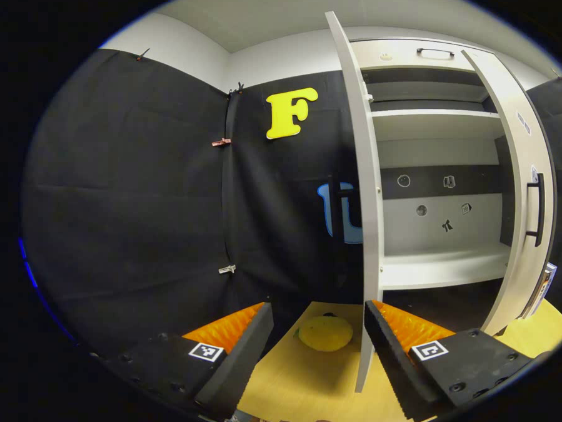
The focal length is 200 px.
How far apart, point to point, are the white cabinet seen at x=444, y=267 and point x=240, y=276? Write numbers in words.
eight hundred ninety-nine millimetres
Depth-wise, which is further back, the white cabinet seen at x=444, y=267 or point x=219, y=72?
point x=219, y=72
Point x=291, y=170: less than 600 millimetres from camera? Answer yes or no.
no
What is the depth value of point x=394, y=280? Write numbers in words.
four hundred two millimetres
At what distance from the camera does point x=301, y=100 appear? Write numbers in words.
nine hundred sixty-one millimetres
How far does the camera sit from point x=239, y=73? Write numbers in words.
one thousand one hundred twenty-nine millimetres
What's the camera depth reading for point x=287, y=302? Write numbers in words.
nine hundred sixty-four millimetres
